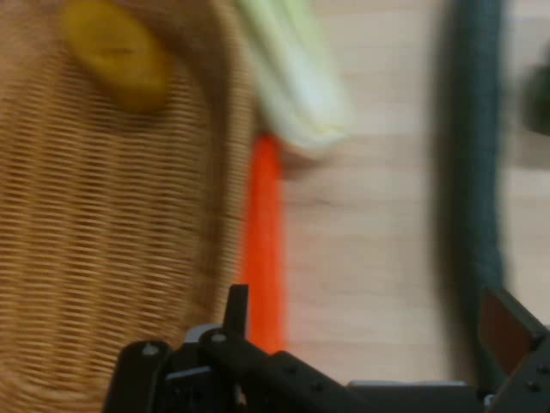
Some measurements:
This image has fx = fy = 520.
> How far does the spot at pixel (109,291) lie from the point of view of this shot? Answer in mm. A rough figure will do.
373
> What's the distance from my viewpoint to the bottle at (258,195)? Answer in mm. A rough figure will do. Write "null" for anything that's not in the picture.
null
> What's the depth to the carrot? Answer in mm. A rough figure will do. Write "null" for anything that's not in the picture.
363
